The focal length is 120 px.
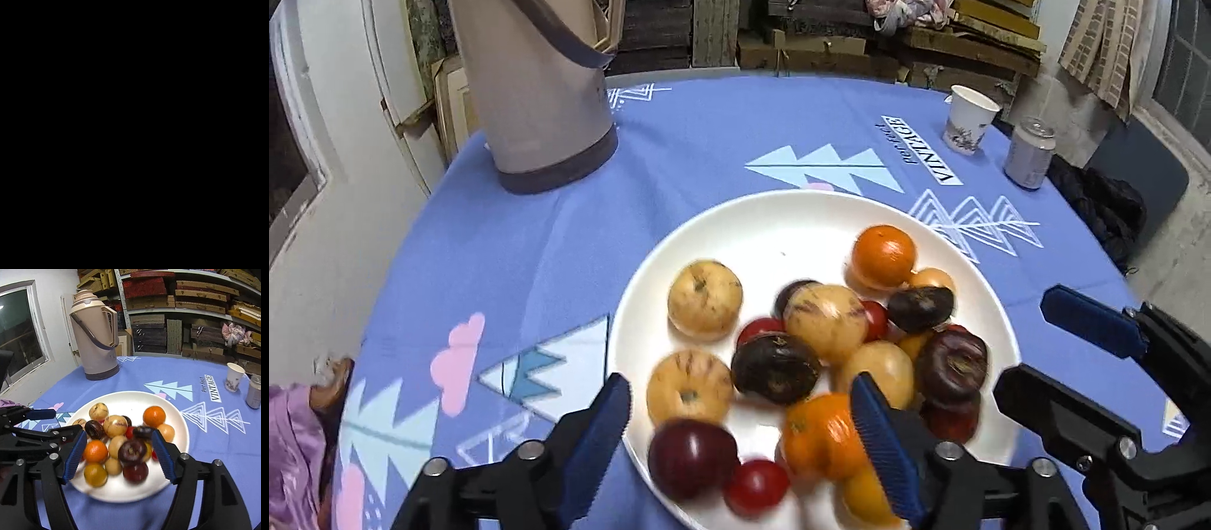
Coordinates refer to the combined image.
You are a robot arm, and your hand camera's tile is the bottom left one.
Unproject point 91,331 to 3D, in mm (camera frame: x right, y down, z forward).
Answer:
(-133, -243, 375)

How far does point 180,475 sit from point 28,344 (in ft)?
5.278

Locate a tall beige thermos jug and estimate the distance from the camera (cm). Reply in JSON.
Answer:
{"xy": [96, 335], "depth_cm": 39.1}

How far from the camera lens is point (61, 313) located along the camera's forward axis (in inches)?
42.02

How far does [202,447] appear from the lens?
205 millimetres

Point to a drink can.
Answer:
(255, 391)

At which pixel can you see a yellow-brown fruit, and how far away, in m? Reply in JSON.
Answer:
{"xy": [115, 426], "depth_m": 0.211}

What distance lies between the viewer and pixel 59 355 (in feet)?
4.077

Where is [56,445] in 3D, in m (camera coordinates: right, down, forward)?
(-0.068, 0.043, 0.094)

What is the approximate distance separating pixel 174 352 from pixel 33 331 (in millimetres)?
1648

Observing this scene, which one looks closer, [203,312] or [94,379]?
[94,379]

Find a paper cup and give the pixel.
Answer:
[234,377]

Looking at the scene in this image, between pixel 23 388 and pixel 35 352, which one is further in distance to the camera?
pixel 35 352

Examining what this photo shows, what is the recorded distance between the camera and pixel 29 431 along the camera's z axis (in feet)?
0.313

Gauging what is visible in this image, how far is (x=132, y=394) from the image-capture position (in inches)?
12.58

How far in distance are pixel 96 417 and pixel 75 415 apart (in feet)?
0.205

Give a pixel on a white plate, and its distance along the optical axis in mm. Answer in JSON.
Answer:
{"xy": [137, 397], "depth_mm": 316}

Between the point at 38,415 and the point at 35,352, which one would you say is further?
the point at 35,352

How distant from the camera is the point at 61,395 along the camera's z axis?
428 millimetres

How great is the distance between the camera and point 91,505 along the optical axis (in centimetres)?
13.9

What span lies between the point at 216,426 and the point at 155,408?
0.539 feet

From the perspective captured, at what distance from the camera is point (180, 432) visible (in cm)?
21.6
